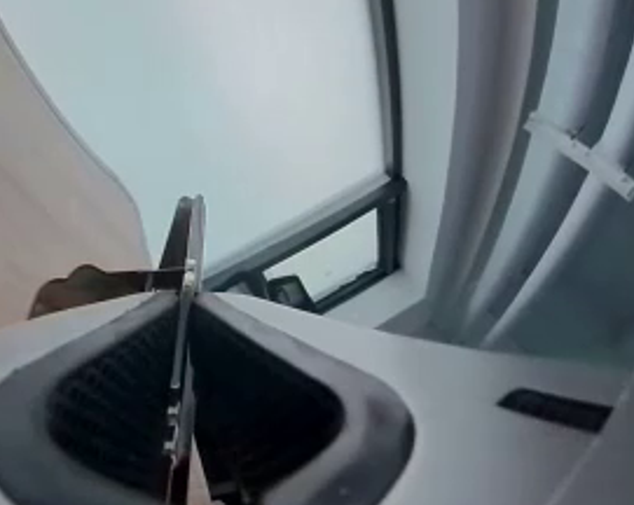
Q: how far is pixel column 214, row 108 from pixel column 438, row 223 in real life
Give it in m.
A: 1.2 metres.
Q: Which is farther away in this picture, pixel column 54, row 178 or pixel column 214, row 108?
A: Pixel column 214, row 108.
Q: How far is pixel column 415, row 251 from me, looking through this camera? Give it in m.
A: 2.3 metres.
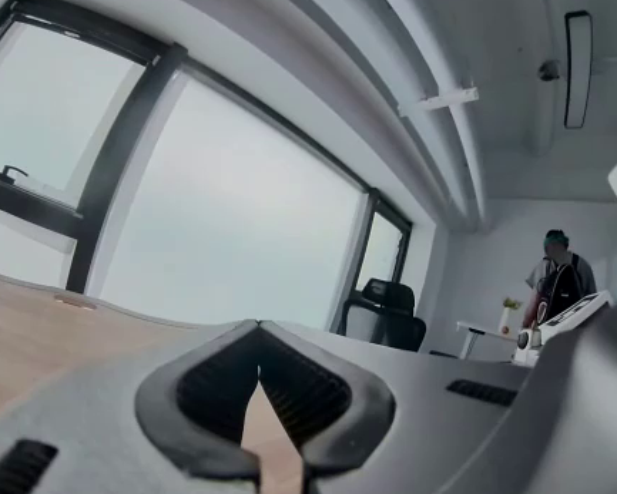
Q: how far is pixel column 140, row 177 from pixel column 442, row 221 in real life
Give it in m.
A: 3.0 metres.
Q: Which is farther away in this picture, pixel column 241, row 36 or pixel column 271, row 101?
A: Pixel column 271, row 101.
Q: How far is pixel column 297, row 57 from me, looking through this camera? Give it in m.
A: 0.8 metres.
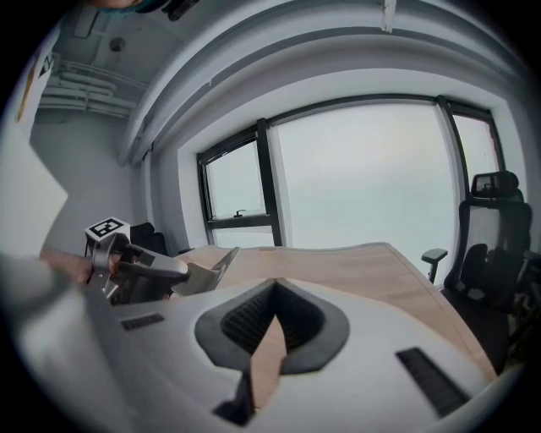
Q: how far is pixel column 339, row 121 from the table at column 364, row 271 in real life
Give it in m.
A: 1.1 metres.
Q: Which is farther away in this picture, pixel column 287, row 187 or the table at column 364, row 271?
A: Pixel column 287, row 187.
Q: How far is pixel column 368, row 227 from me, looking through this camera? Give it in m.
A: 0.9 metres.
